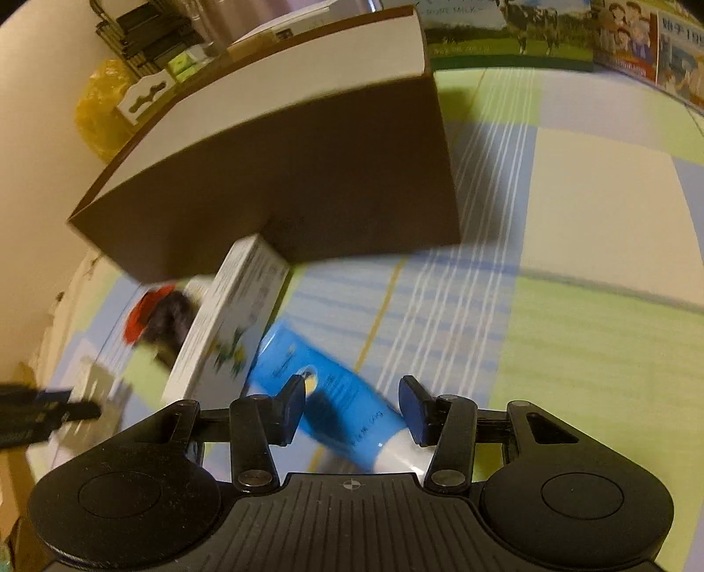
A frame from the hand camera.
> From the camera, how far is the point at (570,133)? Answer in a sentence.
The point at (570,133) lies at roughly 22.4 cm from the camera.
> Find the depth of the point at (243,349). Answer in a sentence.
The point at (243,349) appears at a camera distance of 20.3 cm.
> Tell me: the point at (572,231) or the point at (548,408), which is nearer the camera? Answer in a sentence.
For the point at (572,231) versus the point at (548,408), closer to the camera is the point at (548,408).
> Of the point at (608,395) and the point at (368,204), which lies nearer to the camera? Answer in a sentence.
From the camera's viewpoint, the closer of the point at (608,395) and the point at (368,204) is the point at (608,395).
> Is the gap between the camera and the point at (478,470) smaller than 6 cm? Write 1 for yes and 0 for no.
0
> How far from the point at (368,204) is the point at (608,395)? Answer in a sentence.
The estimated distance from the point at (368,204) to the point at (608,395) is 17.0 cm.
